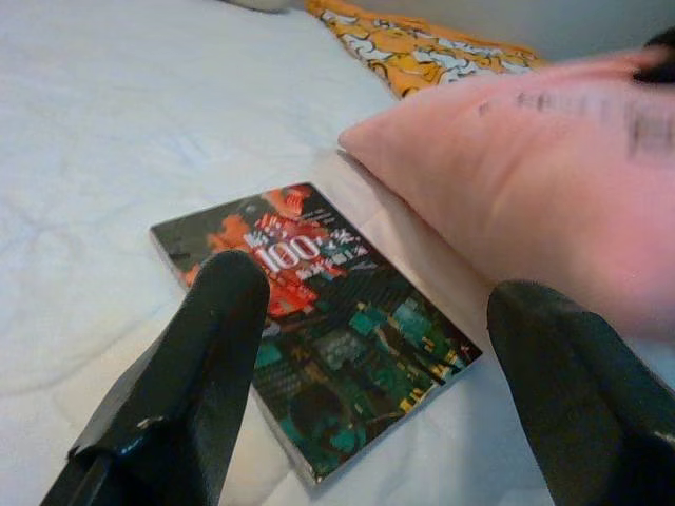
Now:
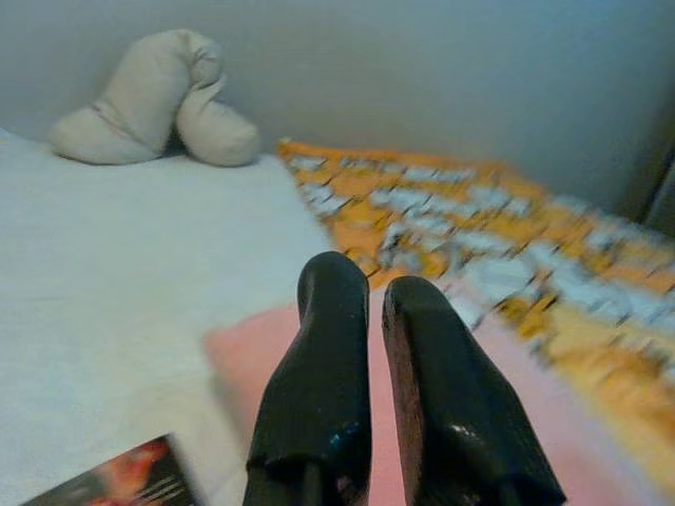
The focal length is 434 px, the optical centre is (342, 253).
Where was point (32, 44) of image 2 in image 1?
out of view
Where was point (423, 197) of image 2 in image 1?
[462, 62]
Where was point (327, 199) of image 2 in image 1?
[372, 50]
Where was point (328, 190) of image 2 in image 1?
[369, 43]
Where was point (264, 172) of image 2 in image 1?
[300, 21]
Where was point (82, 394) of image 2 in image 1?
[209, 156]
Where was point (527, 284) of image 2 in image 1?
hidden
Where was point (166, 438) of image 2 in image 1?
[309, 184]
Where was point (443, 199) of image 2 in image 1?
[481, 66]
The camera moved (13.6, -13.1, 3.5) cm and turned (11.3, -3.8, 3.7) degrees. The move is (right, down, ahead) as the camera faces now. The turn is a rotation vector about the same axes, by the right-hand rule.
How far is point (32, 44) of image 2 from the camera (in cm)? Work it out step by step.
Match in image 1: out of view, so can't triangulate
Depth ≈ 100.8 cm
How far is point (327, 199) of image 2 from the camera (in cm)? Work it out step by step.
Match in image 1: (372, 50)
Lens distortion: small
With the camera's turn undone = (372, 50) rotated by (-11.3, 3.8, -3.7) degrees = (388, 144)
Parallax in x = 388 - 327 = 61 px
Pixels from centre = 388 - 342 = 46 px
Depth = (focal length · move right - pixels from centre · move ahead) / parallax = (434 · 13.6 - 46 · 3.5) / 61 = (5902.4 - 161) / 61 = 5741.4 / 61 = 94.1 cm
